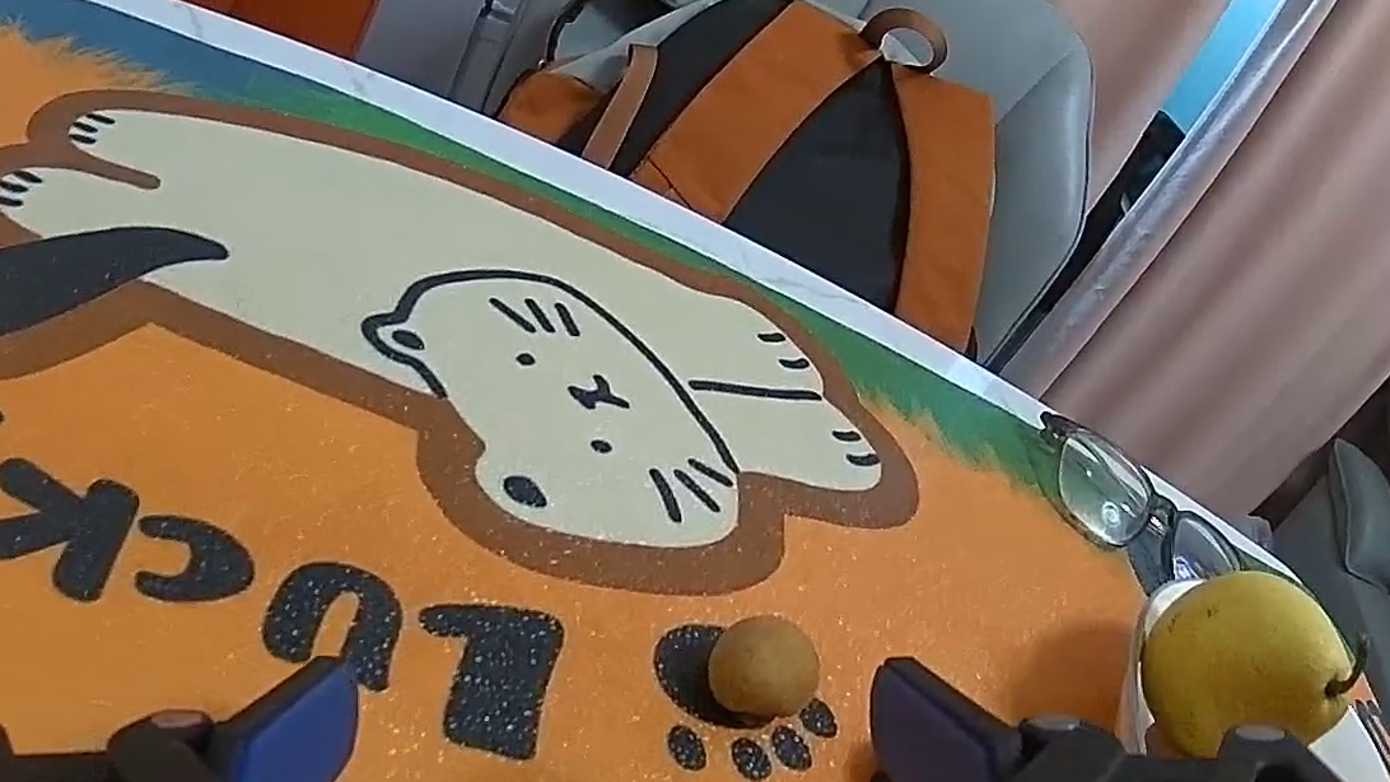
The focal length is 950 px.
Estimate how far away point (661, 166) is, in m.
0.58
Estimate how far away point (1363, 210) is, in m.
1.30
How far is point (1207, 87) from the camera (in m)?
1.33
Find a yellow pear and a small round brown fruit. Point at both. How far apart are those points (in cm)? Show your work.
Yellow pear: at (1245, 651), depth ≈ 22.2 cm
Small round brown fruit: at (764, 662), depth ≈ 22.2 cm
Difference across the image ≈ 14.3 cm
Depth difference = 22.2 − 22.2 = 0.0 cm
Straight-line distance = √(difference across the image² + depth difference²) = √(14.3² + 0.0²) = 14.3 cm
